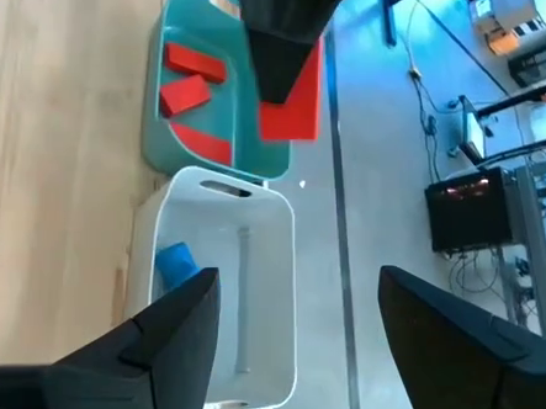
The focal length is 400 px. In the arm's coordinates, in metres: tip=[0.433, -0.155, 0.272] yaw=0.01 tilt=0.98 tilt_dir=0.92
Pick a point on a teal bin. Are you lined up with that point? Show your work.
Teal bin: at (194, 24)
Going straight down, the gripper lands at: (34, 331)
Gap right in the picture ~ 0.093 m
Gap up in the picture ~ 0.341 m
Picture right, in the arm's axes = (cos(yaw), sin(yaw)) = (cos(0.01), sin(0.01)) = (1.000, 0.010)
Picture up, in the arm's axes = (-sin(yaw), cos(yaw)) = (-0.010, 1.000)
Move = gap right * picture right + gap up * picture up = 0.093 * (1.000, 0.010) + 0.341 * (-0.010, 1.000) = (0.090, 0.342) m
Target = tip + move = (0.433, -0.155) + (0.090, 0.342) = (0.523, 0.187) m
Distance to move = sqrt(0.090**2 + 0.342**2) = 0.354 m
Lined up (within 0.02 m)? 0.354 >= 0.02, so no
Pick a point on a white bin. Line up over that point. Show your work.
White bin: at (213, 212)
Going straight down, the gripper lands at: (34, 331)
Gap right in the picture ~ 0.149 m
Gap up in the picture ~ 0.132 m
Picture right, in the arm's axes = (cos(yaw), sin(yaw)) = (cos(0.01), sin(0.01)) = (1.000, 0.010)
Picture up, in the arm's axes = (-sin(yaw), cos(yaw)) = (-0.010, 1.000)
Move = gap right * picture right + gap up * picture up = 0.149 * (1.000, 0.010) + 0.132 * (-0.010, 1.000) = (0.148, 0.133) m
Target = tip + move = (0.433, -0.155) + (0.148, 0.133) = (0.581, -0.022) m
Distance to move = sqrt(0.148**2 + 0.133**2) = 0.199 m
Already lined up (within 0.02 m)? 0.199 >= 0.02, so no
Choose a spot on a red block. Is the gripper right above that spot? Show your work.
Red block: at (186, 91)
Going straight down, the gripper lands at: (34, 331)
Gap right in the picture ~ 0.099 m
Gap up in the picture ~ 0.256 m
Picture right, in the arm's axes = (cos(yaw), sin(yaw)) = (cos(0.01), sin(0.01)) = (1.000, 0.010)
Picture up, in the arm's axes = (-sin(yaw), cos(yaw)) = (-0.010, 1.000)
Move = gap right * picture right + gap up * picture up = 0.099 * (1.000, 0.010) + 0.256 * (-0.010, 1.000) = (0.096, 0.257) m
Target = tip + move = (0.433, -0.155) + (0.096, 0.257) = (0.529, 0.102) m
Distance to move = sqrt(0.096**2 + 0.257**2) = 0.274 m
Lined up (within 0.02 m)? 0.274 >= 0.02, so no
